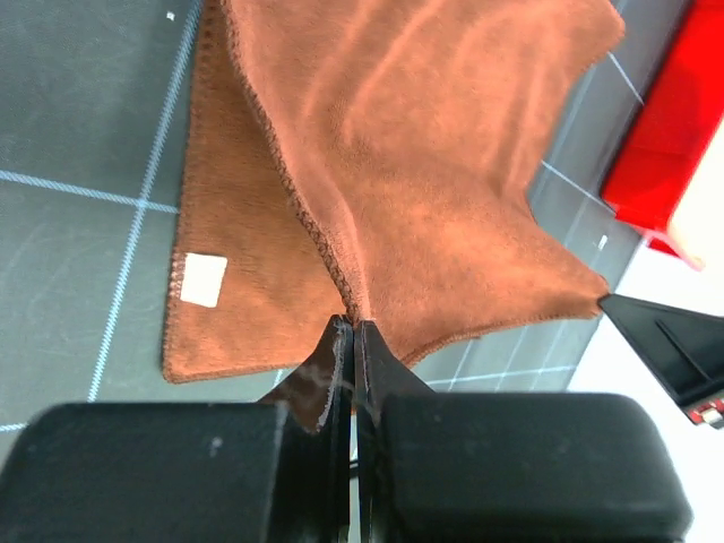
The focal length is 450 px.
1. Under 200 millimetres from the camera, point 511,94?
No
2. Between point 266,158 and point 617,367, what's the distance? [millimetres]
717 millimetres
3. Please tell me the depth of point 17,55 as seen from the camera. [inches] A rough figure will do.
6 inches
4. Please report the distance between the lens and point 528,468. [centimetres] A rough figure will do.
3 centimetres
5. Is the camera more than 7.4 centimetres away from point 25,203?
Yes
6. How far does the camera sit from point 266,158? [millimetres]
210 millimetres
